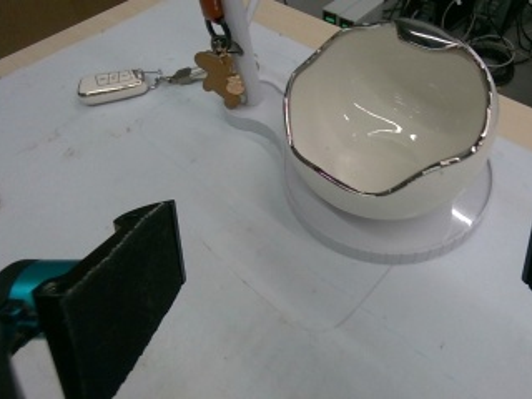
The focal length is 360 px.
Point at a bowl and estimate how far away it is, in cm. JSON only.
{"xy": [391, 97], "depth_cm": 27.8}
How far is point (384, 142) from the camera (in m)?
0.29
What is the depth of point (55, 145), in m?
0.34
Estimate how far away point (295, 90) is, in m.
0.24
